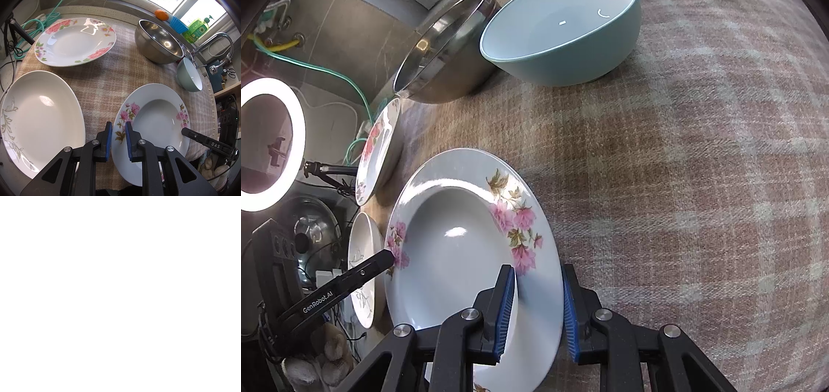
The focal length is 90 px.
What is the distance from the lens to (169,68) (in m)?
0.243

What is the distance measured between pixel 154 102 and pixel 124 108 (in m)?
0.068

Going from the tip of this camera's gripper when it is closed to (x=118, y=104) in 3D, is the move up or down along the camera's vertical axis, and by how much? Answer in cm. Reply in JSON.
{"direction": "up", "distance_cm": 2.7}

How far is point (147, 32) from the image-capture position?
0.660ft

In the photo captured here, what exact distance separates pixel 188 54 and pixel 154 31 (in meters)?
0.197

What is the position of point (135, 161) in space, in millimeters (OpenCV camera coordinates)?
(14, 53, 67)

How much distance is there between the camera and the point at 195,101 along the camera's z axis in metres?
0.262

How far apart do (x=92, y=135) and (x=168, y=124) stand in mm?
159

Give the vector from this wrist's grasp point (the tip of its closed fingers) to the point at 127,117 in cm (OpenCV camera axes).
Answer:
(1.3, -1.0, 0.3)

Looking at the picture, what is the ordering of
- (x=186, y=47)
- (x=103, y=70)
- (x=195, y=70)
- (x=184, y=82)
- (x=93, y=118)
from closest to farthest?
(x=93, y=118) → (x=103, y=70) → (x=184, y=82) → (x=195, y=70) → (x=186, y=47)

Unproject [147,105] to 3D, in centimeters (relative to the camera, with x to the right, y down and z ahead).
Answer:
(5.2, 0.9, 16.0)

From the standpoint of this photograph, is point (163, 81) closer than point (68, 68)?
No

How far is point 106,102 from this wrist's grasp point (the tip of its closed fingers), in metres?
0.046

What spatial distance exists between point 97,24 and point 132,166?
31.2 cm

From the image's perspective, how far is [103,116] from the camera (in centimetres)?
14.9

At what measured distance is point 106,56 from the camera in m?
0.180

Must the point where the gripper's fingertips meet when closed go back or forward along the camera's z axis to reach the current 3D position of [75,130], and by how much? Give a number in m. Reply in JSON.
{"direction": "back", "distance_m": 0.018}

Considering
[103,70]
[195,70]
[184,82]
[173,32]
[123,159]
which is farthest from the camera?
[173,32]

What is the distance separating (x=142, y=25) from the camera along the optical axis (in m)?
0.180

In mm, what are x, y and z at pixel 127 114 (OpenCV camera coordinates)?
(13, 21, 134)

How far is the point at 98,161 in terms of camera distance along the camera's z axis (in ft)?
0.216

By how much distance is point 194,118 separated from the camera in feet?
0.773

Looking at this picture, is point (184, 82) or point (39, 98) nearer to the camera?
point (39, 98)

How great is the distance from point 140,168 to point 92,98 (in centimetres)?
14.2

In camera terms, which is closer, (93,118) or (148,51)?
(93,118)

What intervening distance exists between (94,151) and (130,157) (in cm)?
3.1

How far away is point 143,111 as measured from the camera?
0.510 ft
